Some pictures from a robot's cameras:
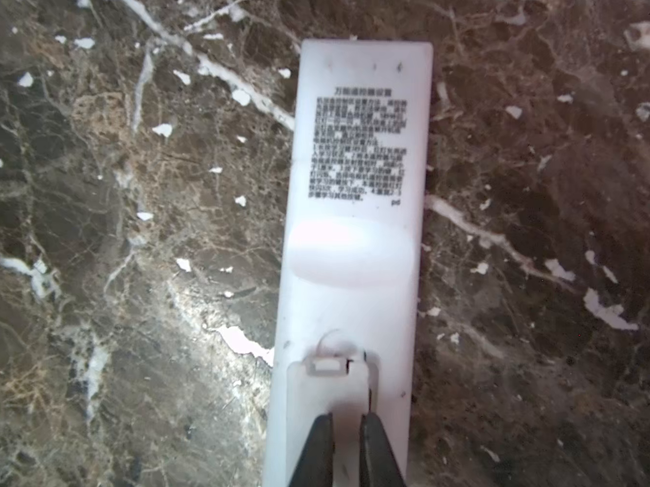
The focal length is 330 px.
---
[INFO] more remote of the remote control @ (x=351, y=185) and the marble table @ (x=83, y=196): The marble table.
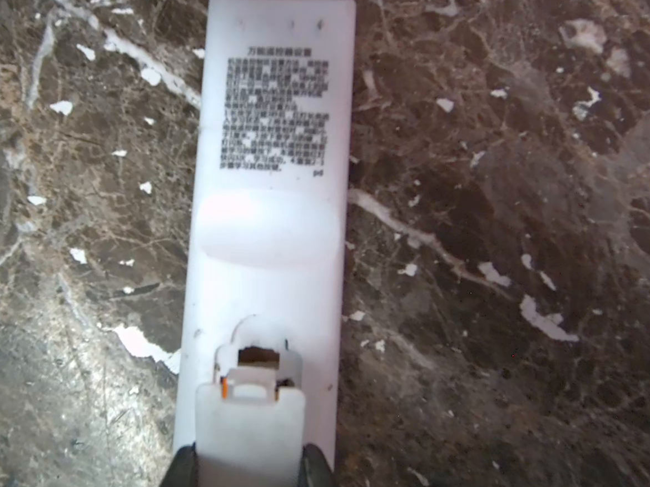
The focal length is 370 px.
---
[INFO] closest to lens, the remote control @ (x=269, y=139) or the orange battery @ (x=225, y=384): The orange battery.
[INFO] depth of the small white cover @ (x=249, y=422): 3.2 in.
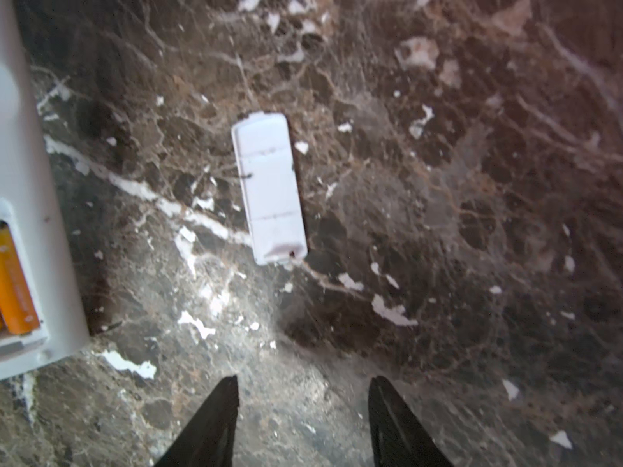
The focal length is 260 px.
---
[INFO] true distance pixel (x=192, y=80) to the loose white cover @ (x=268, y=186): 2.3 in.
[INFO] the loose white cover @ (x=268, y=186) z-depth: 4.6 in.
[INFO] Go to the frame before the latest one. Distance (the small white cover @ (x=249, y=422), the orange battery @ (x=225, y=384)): 0.4 in.
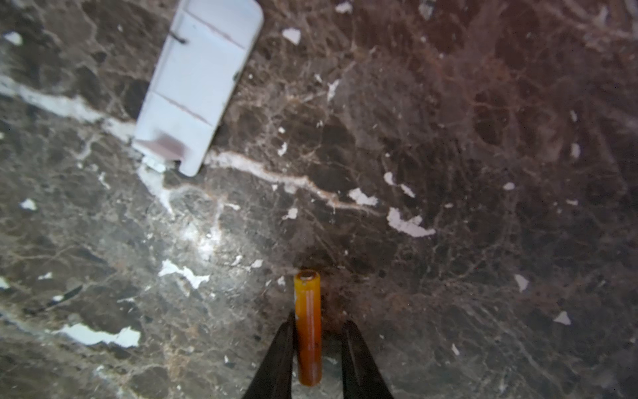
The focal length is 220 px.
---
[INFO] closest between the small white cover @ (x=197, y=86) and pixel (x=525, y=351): The small white cover @ (x=197, y=86).
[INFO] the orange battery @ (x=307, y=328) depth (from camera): 3.5 in.
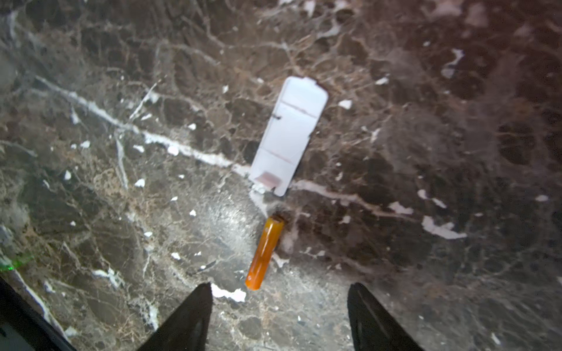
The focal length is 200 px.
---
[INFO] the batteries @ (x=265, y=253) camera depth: 4.6 in.
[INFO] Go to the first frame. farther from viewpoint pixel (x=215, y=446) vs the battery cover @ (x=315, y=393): Pixel (x=215, y=446).
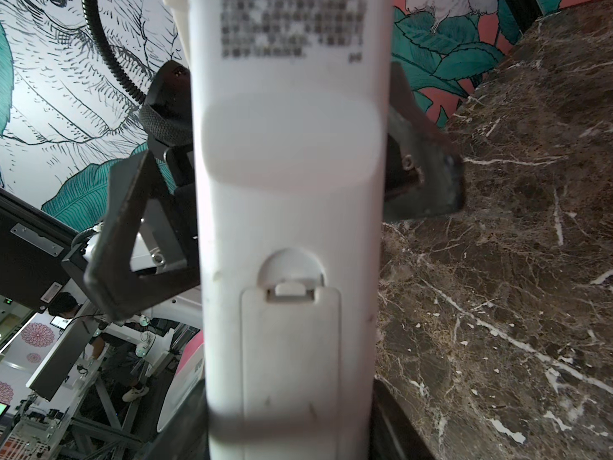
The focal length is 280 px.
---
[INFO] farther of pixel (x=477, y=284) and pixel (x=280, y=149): Pixel (x=477, y=284).
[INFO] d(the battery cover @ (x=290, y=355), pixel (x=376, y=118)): 2.3 in.
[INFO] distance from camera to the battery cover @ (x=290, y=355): 2.9 in.
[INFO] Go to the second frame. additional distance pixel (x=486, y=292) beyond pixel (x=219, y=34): 1.0 in.
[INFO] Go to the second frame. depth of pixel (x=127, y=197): 5.0 in.
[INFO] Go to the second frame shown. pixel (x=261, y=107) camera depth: 4.6 in.
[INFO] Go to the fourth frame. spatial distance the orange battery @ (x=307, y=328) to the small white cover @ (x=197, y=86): 3.7 in.
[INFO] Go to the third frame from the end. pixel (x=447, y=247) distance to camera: 3.7 in.
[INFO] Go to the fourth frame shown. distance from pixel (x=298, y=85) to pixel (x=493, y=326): 5.0 in.
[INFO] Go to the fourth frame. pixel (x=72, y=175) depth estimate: 3.3 in.
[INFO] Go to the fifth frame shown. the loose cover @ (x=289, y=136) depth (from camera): 4.4 in.
